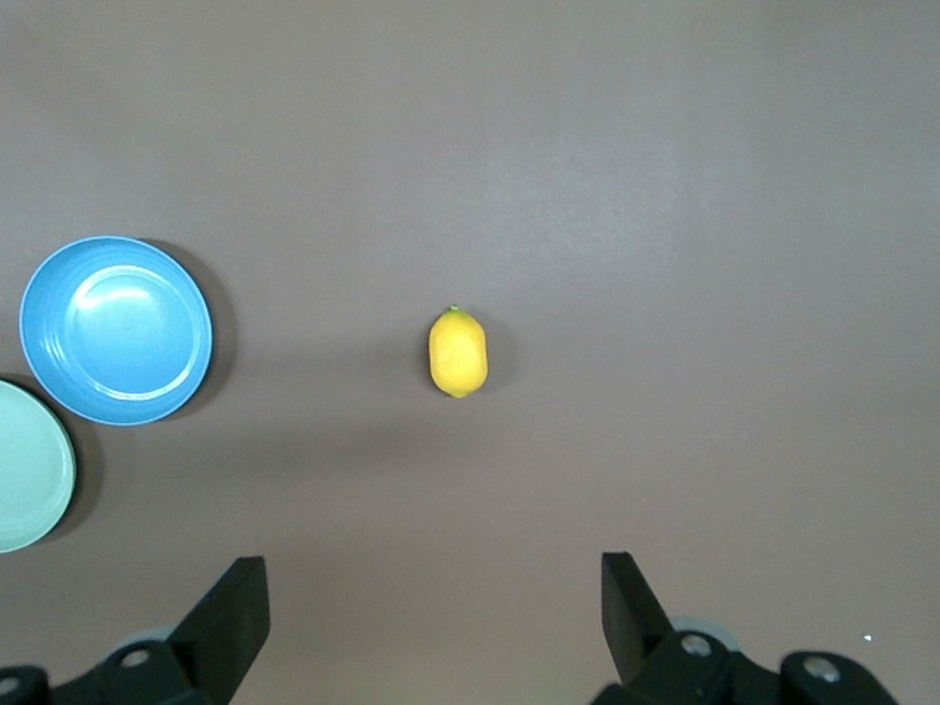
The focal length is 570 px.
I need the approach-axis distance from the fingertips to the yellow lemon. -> It's 15.6 in.
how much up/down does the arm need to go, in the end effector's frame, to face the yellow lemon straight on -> Target offset 0.6 in up.
